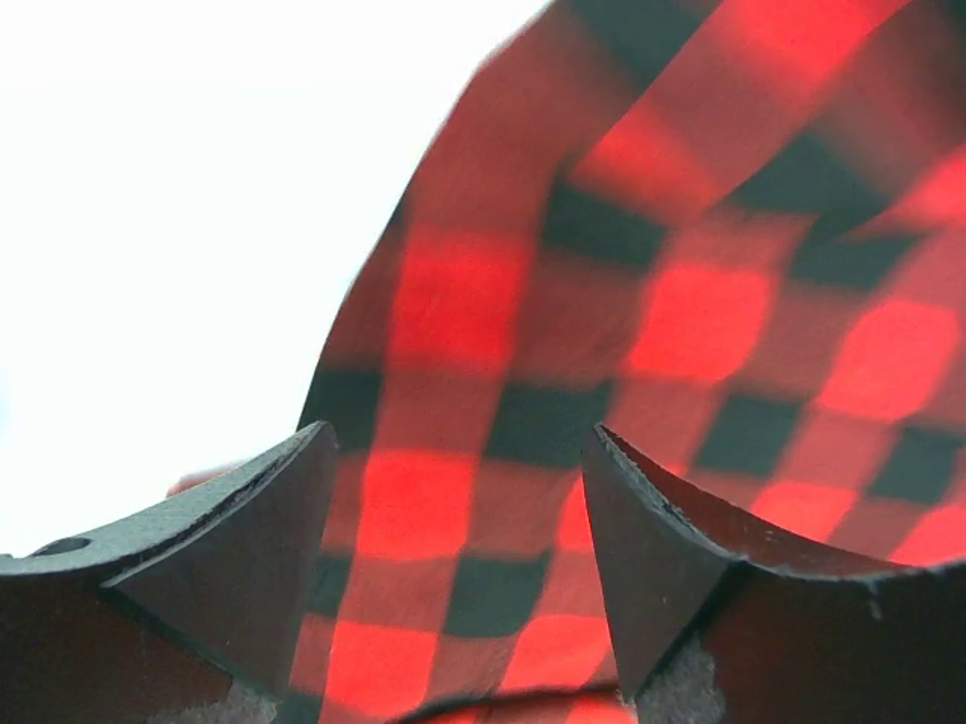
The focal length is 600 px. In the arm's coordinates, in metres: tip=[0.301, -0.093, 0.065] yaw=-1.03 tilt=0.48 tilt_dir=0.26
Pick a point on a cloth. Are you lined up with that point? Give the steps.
Cloth: at (675, 227)
Going straight down, the gripper lands at: (446, 365)
Offset right in the image ~ 0.072 m
Offset up in the image ~ 0.042 m
Image right, in the arm's axes = (cos(yaw), sin(yaw)) = (cos(-1.03), sin(-1.03)) = (0.515, -0.857)
Image up, in the arm's axes = (-sin(yaw), cos(yaw)) = (0.857, 0.515)
Move = offset right * image right + offset up * image up = 0.072 * (0.515, -0.857) + 0.042 * (0.857, 0.515) = (0.073, -0.040) m
Target = tip + move = (0.301, -0.093) + (0.073, -0.040) = (0.374, -0.133) m
Distance to move = sqrt(0.073**2 + (-0.040)**2) = 0.083 m
Lined up (within 0.02 m)? 0.083 >= 0.02, so no
